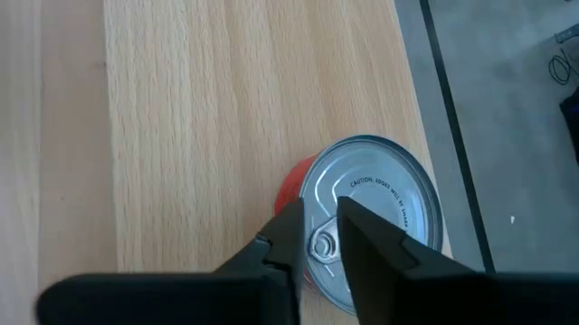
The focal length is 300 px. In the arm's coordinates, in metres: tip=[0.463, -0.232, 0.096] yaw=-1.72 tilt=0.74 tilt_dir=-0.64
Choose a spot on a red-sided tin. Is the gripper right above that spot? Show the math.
Red-sided tin: at (384, 203)
Where the gripper would land: (271, 220)
Offset right in the picture ≈ 0.045 m
Offset up in the picture ≈ 0.007 m
Picture right, in the arm's axes = (cos(yaw), sin(yaw)) = (cos(-1.72), sin(-1.72)) = (-0.149, -0.989)
Picture up, in the arm's axes = (-sin(yaw), cos(yaw)) = (0.989, -0.149)
Move = offset right · picture right + offset up · picture up = 0.045 · (-0.149, -0.989) + 0.007 · (0.989, -0.149) = (0.000, -0.046) m
Target = tip + move = (0.463, -0.232) + (0.000, -0.046) = (0.463, -0.278) m
Length of the move = √(0.000² + (-0.046)²) = 0.046 m
Lined up (within 0.02 m)? 0.046 ≥ 0.02, so no
